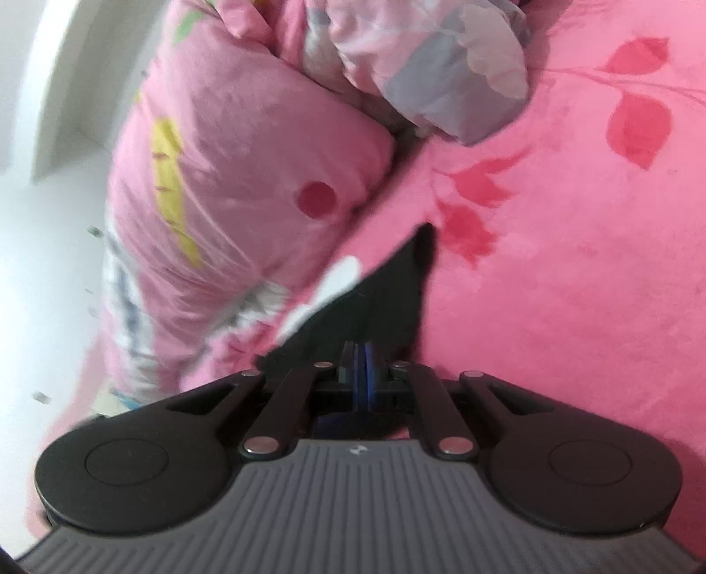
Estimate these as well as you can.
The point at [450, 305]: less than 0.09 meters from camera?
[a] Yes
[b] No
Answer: [b]
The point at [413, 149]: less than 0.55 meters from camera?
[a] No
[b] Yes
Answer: [b]
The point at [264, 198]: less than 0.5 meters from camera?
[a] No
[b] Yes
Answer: [b]
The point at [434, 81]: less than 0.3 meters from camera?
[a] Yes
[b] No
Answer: [a]
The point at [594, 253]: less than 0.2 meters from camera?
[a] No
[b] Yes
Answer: [b]
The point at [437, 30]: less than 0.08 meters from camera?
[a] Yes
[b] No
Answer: [b]
